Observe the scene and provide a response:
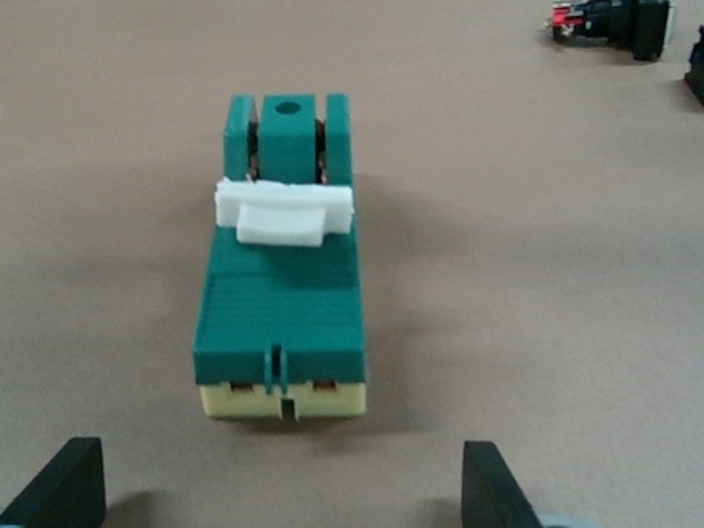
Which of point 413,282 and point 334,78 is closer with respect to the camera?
point 413,282

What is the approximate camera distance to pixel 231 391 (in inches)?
6.30

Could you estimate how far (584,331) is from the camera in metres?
0.20

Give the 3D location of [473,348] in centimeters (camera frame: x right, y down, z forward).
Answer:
(3.7, 2.6, 18.9)

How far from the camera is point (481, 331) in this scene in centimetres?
19.4

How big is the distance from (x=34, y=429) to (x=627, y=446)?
0.521 ft

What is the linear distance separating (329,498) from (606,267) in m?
0.13

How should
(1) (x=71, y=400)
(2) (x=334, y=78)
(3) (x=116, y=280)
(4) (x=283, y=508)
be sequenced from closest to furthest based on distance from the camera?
(4) (x=283, y=508) → (1) (x=71, y=400) → (3) (x=116, y=280) → (2) (x=334, y=78)

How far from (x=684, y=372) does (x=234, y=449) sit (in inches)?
5.13

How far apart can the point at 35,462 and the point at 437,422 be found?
0.11m

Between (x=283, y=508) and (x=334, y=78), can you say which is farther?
(x=334, y=78)

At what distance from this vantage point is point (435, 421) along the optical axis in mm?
169

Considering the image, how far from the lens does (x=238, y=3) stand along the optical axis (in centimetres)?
41.3

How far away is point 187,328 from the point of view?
0.634 feet

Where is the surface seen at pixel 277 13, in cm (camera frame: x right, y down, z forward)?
(-4.9, -16.6, 39.7)

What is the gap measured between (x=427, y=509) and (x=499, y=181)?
14.7 centimetres

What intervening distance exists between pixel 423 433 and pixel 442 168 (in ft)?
0.43

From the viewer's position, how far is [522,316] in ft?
0.65

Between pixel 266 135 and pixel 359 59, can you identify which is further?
pixel 359 59

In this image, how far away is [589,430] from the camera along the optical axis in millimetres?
168

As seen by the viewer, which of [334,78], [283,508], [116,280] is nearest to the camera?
[283,508]

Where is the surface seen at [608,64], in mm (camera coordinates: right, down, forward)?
(141, -111, 341)

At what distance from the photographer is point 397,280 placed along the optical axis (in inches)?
8.29
